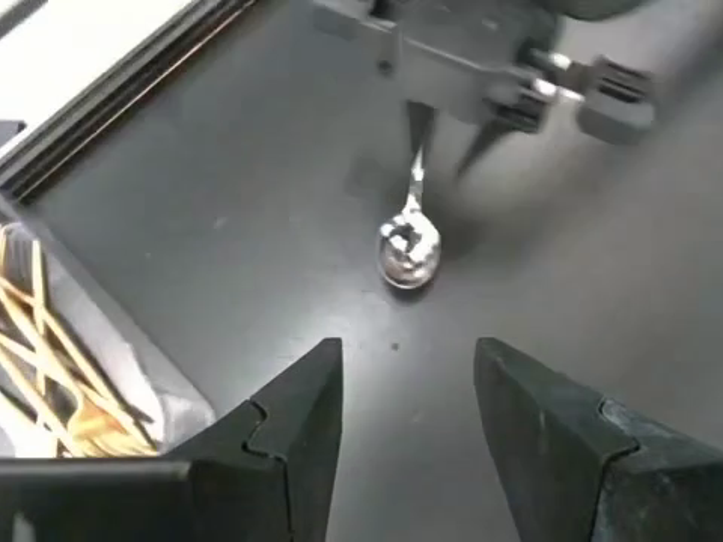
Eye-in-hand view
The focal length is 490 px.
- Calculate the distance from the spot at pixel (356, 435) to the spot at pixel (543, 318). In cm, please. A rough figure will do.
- about 15 cm
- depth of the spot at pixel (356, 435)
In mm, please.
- about 306 mm
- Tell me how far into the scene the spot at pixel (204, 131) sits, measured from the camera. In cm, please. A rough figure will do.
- about 38 cm
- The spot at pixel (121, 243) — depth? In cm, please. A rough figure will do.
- about 35 cm
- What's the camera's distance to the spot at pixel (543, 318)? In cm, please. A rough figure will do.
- about 32 cm
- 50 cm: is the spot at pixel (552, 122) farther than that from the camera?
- no
